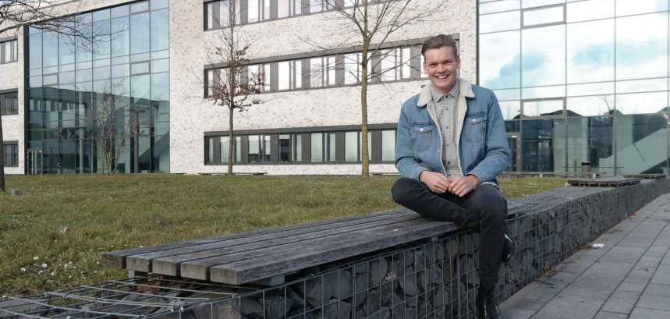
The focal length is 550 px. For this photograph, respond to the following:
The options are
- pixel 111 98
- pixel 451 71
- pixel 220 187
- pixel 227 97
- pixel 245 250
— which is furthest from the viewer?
pixel 111 98

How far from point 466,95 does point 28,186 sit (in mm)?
13786

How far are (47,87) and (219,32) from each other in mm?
15032

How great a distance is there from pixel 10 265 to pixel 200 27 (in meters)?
29.4

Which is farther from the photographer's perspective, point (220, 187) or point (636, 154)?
point (636, 154)

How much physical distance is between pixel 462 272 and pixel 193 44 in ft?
101

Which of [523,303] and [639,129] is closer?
[523,303]

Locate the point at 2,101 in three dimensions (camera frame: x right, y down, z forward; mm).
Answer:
(-24577, -4266, 40584)

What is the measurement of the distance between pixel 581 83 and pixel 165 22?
2347 centimetres

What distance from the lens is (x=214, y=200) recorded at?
29.8 feet

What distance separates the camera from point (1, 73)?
39.9 metres

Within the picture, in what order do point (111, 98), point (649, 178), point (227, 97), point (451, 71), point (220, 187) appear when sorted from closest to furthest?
1. point (451, 71)
2. point (220, 187)
3. point (649, 178)
4. point (227, 97)
5. point (111, 98)

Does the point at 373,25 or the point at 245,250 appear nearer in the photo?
the point at 245,250

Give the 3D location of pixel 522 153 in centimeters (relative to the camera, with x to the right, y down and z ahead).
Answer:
(921, -30, 2690)

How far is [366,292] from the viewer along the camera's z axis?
290cm

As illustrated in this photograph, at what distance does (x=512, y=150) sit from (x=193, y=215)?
22507mm

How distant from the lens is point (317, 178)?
17851 millimetres

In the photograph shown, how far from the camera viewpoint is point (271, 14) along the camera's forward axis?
30.1 meters

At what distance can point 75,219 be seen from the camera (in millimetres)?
6911

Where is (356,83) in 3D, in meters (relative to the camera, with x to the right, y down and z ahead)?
(1.01, -3.62, 26.32)

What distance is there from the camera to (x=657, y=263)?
6.11 m

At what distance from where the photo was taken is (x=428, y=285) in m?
3.49

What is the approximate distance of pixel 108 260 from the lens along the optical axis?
242cm
